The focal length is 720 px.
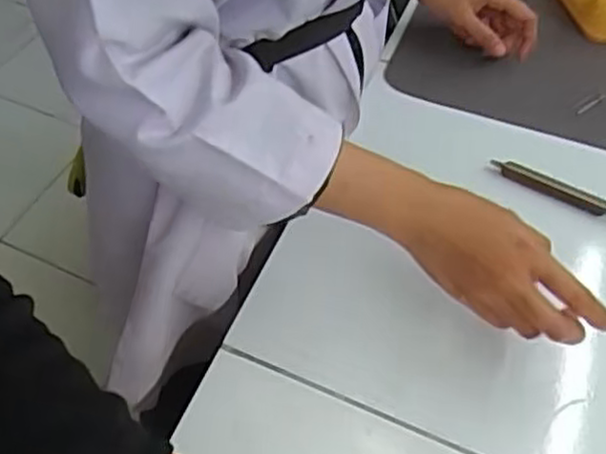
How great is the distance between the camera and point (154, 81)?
0.41 m

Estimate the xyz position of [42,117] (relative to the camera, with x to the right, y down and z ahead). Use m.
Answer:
(-0.646, -0.270, 1.711)

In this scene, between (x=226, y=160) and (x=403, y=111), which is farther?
(x=403, y=111)

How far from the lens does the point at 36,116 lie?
171.1 centimetres

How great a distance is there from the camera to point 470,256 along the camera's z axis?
501mm

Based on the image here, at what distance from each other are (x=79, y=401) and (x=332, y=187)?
0.785 feet

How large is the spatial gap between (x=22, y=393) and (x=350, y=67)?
0.39 metres

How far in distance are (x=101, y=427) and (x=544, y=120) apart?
55.0 centimetres

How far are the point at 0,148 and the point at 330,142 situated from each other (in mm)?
1527

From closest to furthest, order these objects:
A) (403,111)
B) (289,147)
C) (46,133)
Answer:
1. (289,147)
2. (403,111)
3. (46,133)

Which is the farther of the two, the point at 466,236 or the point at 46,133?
the point at 46,133

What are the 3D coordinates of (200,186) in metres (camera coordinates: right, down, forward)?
(-0.067, -0.027, 0.470)

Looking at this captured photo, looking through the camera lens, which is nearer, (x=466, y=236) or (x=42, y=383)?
(x=42, y=383)

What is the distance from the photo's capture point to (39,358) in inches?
13.14

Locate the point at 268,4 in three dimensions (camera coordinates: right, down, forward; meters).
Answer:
(-0.023, -0.147, 0.469)

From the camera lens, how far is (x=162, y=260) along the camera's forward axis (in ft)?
1.80

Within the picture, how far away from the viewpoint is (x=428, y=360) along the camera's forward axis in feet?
1.85

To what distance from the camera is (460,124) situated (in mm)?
740

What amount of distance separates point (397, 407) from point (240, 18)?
30.3 centimetres

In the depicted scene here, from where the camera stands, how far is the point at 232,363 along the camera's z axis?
540 millimetres

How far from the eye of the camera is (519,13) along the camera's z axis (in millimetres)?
763

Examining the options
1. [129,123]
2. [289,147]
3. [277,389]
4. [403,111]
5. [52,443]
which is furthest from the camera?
[403,111]

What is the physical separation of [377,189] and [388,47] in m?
0.37
